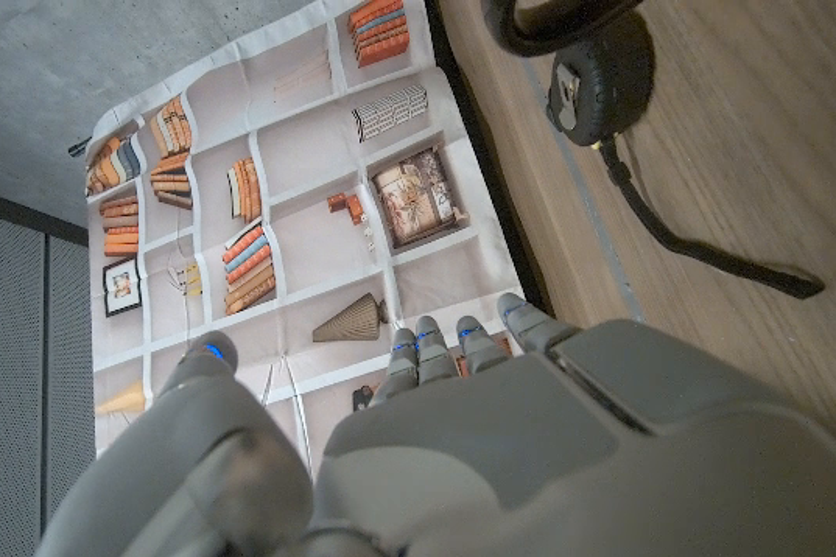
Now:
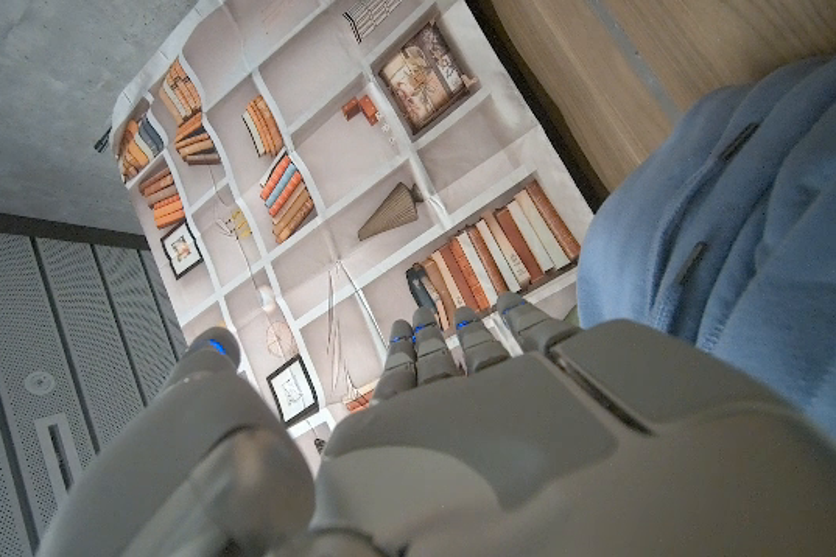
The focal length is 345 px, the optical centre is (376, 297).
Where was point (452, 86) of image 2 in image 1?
[442, 214]
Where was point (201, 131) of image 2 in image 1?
[181, 172]
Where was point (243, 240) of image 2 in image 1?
[191, 298]
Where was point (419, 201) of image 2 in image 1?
[384, 321]
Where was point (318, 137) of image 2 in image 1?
[297, 219]
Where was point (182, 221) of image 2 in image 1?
[133, 257]
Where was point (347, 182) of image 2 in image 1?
[316, 274]
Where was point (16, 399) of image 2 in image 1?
out of view
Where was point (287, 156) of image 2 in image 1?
[261, 226]
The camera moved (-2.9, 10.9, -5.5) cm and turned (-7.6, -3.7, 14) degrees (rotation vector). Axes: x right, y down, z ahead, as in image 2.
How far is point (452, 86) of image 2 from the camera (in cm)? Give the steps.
Match in image 1: (442, 214)
Lens distortion: small, but non-square pixels can throw off triangulation
Depth by eye ≈ 59.6 cm
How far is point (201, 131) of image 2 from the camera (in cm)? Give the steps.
Match in image 1: (181, 172)
Lens distortion: small, but non-square pixels can throw off triangulation
Depth by eye ≈ 79.7 cm
